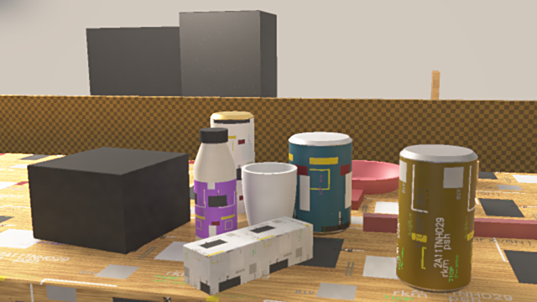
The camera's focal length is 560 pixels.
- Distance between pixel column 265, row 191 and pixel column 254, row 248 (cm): 9
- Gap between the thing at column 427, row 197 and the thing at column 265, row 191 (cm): 13
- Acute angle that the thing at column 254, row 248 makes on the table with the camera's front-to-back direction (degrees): 48
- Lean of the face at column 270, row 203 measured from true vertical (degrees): 6
